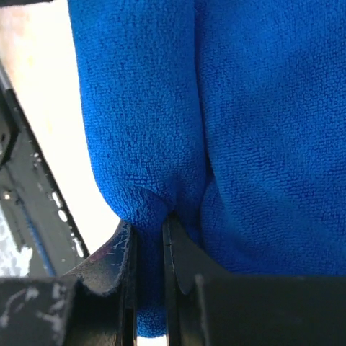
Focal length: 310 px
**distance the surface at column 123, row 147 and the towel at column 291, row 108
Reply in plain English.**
Best guess: 6.4 cm.

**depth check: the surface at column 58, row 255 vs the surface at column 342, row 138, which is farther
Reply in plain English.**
That's the surface at column 58, row 255.

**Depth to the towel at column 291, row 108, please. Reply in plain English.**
Roughly 11.5 cm from the viewpoint.

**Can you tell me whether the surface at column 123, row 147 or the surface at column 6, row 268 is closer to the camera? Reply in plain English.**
Pretty sure it's the surface at column 123, row 147.

